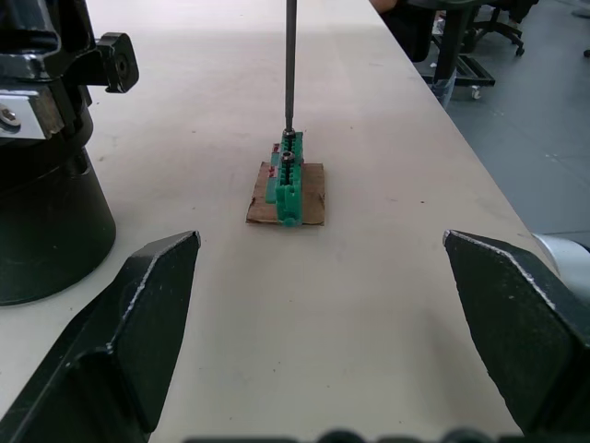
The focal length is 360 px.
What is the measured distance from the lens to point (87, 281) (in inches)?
4.40

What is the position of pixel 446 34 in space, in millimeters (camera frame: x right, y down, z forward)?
(335, -394, 771)

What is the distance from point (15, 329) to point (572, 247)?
0.347m

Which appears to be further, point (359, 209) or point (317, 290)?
point (359, 209)

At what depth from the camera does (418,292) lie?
107 millimetres

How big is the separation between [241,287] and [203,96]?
14.9 cm

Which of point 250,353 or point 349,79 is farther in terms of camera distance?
point 349,79

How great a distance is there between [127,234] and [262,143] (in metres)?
0.078

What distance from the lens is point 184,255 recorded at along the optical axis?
0.089 meters

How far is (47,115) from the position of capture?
71 mm

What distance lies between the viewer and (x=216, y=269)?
11.3 cm

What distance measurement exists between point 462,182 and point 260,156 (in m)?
0.088

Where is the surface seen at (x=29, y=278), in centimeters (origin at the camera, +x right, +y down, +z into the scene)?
(-7.4, 1.7, 10.0)

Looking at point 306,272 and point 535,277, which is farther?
point 306,272

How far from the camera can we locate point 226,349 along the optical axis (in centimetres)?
9.3

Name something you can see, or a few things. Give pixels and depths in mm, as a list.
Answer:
- small green block [289,174]: 129 mm

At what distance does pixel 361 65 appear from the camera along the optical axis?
0.261 metres

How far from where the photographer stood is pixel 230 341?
95 millimetres
